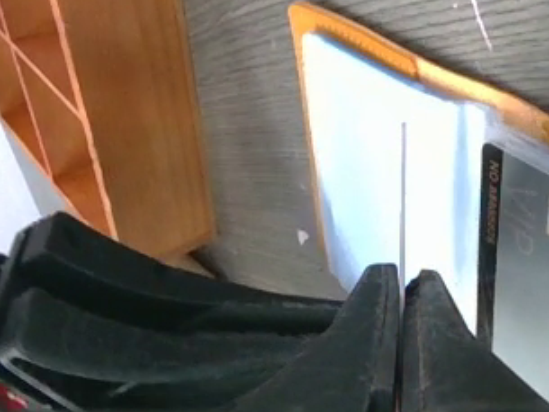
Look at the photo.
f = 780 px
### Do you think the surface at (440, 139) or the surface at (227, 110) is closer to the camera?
the surface at (440, 139)

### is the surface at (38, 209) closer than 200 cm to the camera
yes

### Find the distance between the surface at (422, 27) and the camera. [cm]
19.8 cm

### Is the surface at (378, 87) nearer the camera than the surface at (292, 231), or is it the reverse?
the surface at (378, 87)

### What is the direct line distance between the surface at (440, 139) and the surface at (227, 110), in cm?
14.9 cm

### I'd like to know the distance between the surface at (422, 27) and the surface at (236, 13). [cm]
10.5 cm

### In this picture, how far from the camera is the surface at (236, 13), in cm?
28.7 cm

